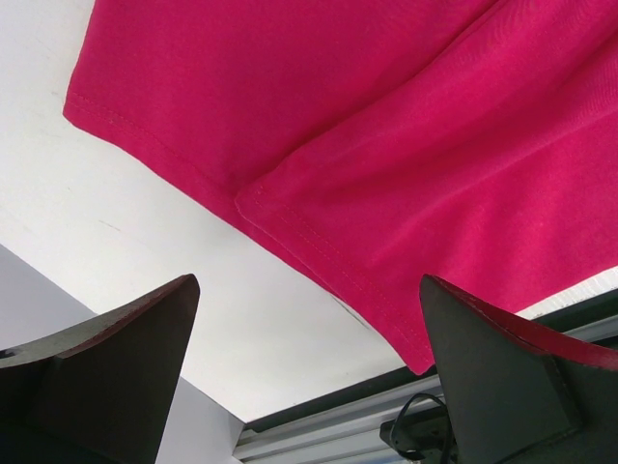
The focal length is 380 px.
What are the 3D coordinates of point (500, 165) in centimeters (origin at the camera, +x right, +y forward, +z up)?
(8.3, 16.6, 3.2)

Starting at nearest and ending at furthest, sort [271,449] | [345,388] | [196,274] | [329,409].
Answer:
[196,274]
[345,388]
[329,409]
[271,449]

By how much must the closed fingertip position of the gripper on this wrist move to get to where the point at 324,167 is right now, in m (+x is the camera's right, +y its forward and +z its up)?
(0.008, 0.038, 0.052)

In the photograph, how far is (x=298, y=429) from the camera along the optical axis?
379 millimetres

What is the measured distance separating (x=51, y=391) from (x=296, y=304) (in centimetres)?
20.4

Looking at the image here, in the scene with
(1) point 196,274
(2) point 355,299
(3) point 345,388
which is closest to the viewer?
(2) point 355,299

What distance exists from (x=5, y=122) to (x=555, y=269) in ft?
1.107

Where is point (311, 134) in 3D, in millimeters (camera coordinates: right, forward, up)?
(-1, 186, 51)

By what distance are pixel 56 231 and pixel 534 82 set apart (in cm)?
32.6

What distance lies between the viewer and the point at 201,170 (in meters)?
0.214

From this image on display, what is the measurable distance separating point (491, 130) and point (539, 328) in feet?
0.340

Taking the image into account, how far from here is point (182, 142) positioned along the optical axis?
206 mm

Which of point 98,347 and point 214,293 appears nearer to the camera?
point 98,347

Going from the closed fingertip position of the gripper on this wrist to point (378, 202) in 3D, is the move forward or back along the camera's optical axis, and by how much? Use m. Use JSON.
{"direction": "forward", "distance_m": 0.043}

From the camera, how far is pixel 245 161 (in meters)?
0.204

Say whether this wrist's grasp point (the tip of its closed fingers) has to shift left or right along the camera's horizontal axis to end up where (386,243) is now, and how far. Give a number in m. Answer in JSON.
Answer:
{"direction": "right", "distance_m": 0.041}

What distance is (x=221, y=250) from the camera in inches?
10.06

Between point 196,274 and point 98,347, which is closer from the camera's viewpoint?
point 98,347

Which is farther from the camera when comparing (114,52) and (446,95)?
(114,52)

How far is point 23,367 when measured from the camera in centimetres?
6.2

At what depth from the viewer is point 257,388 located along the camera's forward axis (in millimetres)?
347

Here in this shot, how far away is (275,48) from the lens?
0.548ft

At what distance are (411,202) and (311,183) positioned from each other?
5.1cm

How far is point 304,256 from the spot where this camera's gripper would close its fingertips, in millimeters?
72

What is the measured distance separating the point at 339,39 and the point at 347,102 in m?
0.027

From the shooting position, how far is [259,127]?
0.191m

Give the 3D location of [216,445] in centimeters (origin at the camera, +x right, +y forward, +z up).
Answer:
(-10.9, 42.7, -23.5)
